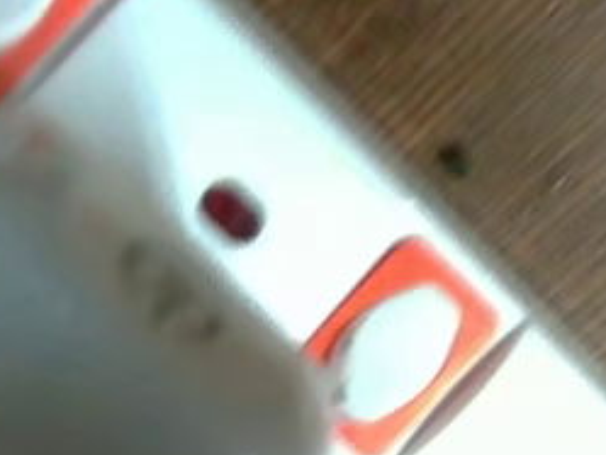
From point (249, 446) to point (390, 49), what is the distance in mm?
58

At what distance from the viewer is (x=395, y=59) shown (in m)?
0.10

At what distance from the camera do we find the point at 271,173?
0.08 m

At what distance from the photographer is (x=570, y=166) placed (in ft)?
0.34

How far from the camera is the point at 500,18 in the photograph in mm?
98

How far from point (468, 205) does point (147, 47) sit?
48 millimetres

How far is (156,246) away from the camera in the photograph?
2.48 inches

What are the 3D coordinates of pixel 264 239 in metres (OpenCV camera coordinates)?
(-0.004, 0.001, 0.082)

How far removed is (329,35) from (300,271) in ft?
0.11

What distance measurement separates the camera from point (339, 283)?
0.274 ft

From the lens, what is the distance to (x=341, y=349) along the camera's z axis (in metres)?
0.09

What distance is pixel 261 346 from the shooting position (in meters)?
0.07

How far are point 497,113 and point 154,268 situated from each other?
0.06 meters

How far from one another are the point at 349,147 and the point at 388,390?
1.05 inches

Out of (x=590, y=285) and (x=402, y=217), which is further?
(x=590, y=285)

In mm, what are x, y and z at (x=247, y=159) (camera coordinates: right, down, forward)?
(-6, -7, 81)

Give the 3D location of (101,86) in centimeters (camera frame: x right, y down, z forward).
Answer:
(-2.0, -1.4, 7.9)

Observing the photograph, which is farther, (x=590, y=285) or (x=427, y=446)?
(x=590, y=285)

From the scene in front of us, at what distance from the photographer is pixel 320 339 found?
84mm

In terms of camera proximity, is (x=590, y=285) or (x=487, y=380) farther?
(x=590, y=285)

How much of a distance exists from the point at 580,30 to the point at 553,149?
1.5cm
